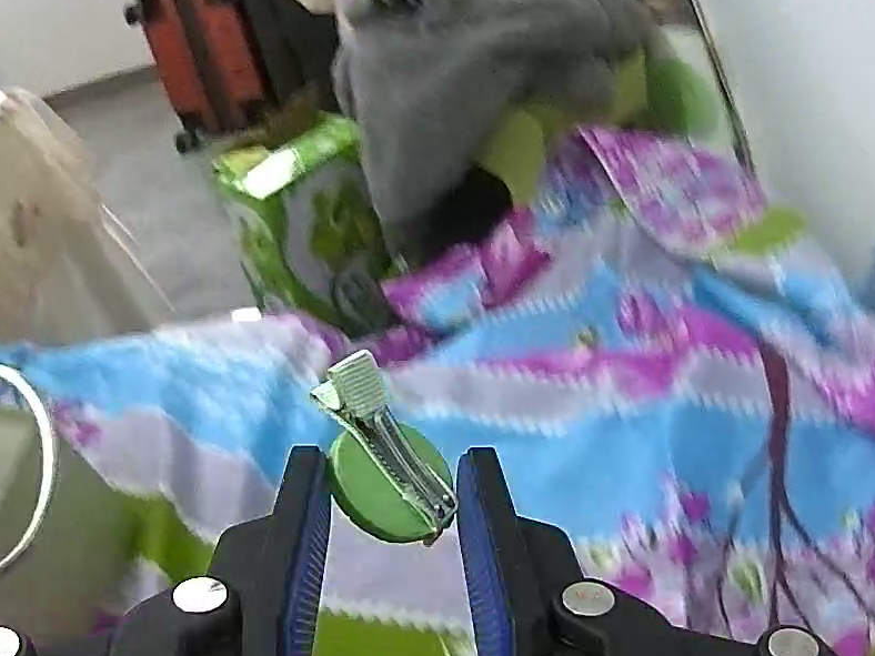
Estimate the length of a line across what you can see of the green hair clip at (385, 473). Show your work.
Physical size ≈ 3.7 cm
Endpoints: (320, 381), (433, 541)
Apparent size = √((433 - 320)² + (541 - 381)²) = 196 px
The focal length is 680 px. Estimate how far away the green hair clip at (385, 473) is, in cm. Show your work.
Depth = focal length × physical size / apparent size = 680 × 3.7 / 196 = 12.8 cm
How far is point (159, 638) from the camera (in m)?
0.070
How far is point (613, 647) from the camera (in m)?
0.068
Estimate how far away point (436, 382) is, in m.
0.414
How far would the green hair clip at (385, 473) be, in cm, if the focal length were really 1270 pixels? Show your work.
Depth = focal length × physical size / apparent size = 1270 × 3.7 / 196 = 24.0 cm
